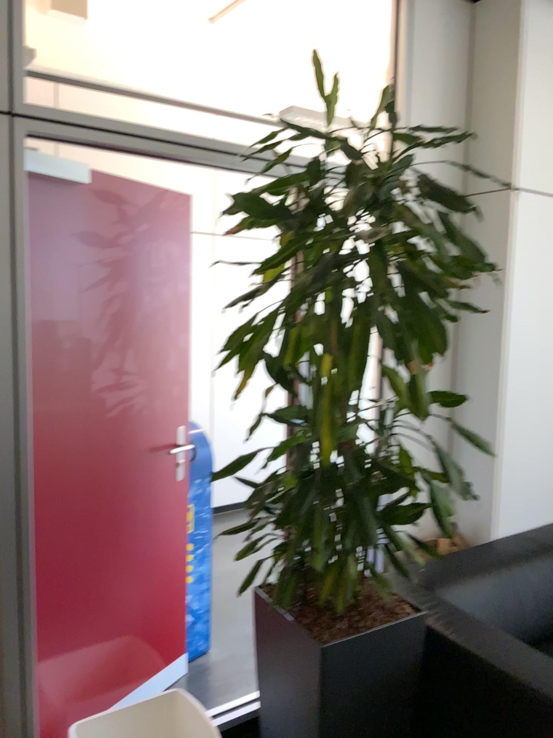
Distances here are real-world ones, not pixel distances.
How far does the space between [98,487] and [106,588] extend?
1.32 feet

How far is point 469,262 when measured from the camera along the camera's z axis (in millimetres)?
1646

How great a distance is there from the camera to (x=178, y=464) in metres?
2.68

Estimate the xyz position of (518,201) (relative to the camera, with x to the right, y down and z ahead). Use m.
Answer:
(1.04, -0.68, 2.64)

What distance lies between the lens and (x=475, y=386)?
2.72 m

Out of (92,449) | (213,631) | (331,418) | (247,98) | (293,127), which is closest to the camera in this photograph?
(331,418)

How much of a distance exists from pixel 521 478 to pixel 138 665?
1.86 metres

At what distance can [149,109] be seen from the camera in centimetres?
412

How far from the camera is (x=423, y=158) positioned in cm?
258

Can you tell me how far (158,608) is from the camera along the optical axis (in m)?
2.60

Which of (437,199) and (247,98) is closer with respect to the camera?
(437,199)

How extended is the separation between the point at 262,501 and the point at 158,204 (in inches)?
50.7

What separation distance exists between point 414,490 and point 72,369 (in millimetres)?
1207

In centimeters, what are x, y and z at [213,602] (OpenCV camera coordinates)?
(-35, 134, 342)

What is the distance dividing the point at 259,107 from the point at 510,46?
2418mm

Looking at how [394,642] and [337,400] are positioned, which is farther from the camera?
[394,642]

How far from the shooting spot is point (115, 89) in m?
3.99

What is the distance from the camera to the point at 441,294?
158 centimetres

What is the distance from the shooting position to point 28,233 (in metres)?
1.91

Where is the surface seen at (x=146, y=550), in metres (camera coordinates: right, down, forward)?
(-0.53, 0.78, 2.52)

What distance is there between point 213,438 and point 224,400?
0.97ft

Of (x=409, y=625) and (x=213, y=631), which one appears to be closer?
(x=409, y=625)

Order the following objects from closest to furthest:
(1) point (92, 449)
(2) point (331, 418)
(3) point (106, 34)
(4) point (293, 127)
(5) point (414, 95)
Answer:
(2) point (331, 418) → (4) point (293, 127) → (1) point (92, 449) → (5) point (414, 95) → (3) point (106, 34)
